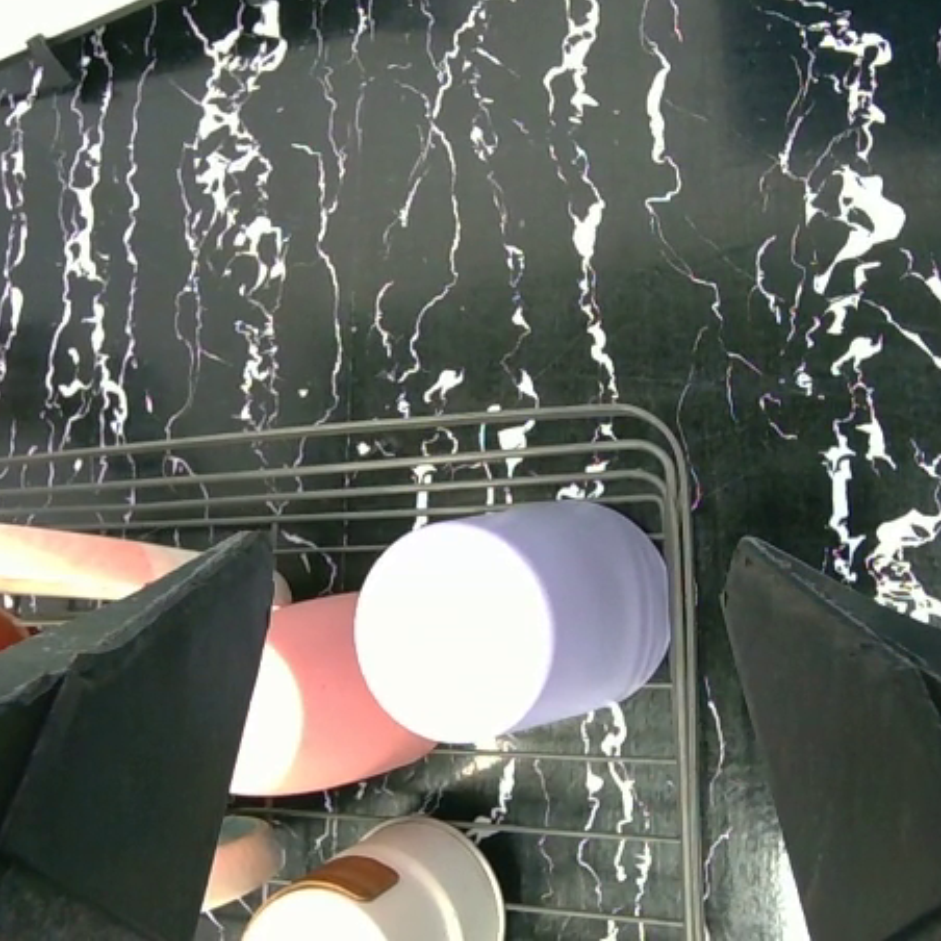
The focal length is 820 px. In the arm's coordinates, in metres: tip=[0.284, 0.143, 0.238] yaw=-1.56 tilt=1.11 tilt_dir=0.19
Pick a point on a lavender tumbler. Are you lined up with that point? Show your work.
Lavender tumbler: at (513, 617)
Spot straight below the gripper: (634, 584)
Gap right in the image: about -0.020 m
Gap up in the image: about -0.011 m
Image right, in the arm's axes = (cos(yaw), sin(yaw)) = (cos(-1.56), sin(-1.56)) = (0.011, -1.000)
Image up, in the arm's axes = (-sin(yaw), cos(yaw)) = (1.000, 0.011)
Move = gap right * image right + gap up * image up = -0.020 * (0.011, -1.000) + (-0.011) * (1.000, 0.011) = (-0.011, 0.020) m
Goal = tip + move = (0.284, 0.143) + (-0.011, 0.020) = (0.273, 0.163) m
Length of the move = sqrt((-0.011)^2 + 0.020^2) = 0.023 m
Lined up (within 0.02 m)? 0.023 >= 0.02, so no
